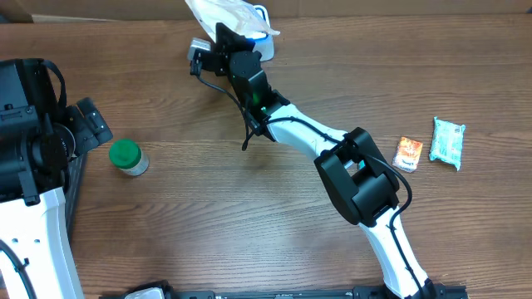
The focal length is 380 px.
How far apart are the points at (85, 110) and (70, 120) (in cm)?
3.5
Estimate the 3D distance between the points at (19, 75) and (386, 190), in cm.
49.0
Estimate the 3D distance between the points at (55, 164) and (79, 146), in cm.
16.0
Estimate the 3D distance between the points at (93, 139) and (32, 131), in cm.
17.6
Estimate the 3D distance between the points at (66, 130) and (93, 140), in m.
0.057
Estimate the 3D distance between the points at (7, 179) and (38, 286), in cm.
10.1
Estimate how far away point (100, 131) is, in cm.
55.2
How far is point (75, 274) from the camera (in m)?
0.391
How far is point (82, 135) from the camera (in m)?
0.525
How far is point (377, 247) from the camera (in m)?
0.629
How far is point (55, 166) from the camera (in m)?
0.373
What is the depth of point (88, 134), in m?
0.528
